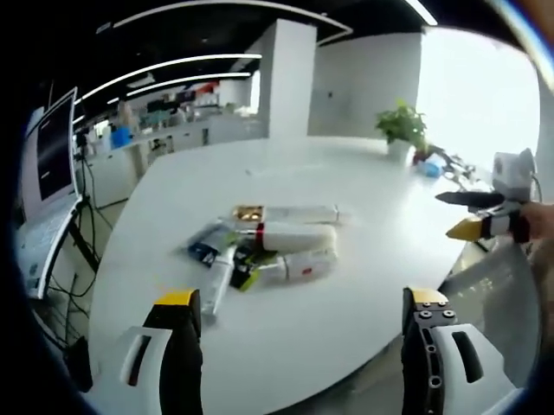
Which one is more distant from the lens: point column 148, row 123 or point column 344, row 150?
Point column 148, row 123 is farther.
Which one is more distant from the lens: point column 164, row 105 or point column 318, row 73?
Point column 164, row 105 is farther.
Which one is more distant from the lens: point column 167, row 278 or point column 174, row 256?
Point column 174, row 256 is farther.
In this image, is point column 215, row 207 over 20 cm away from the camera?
Yes.
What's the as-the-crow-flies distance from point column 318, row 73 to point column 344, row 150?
roughly 286.5 cm
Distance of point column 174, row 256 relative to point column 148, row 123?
About 512.0 cm apart.
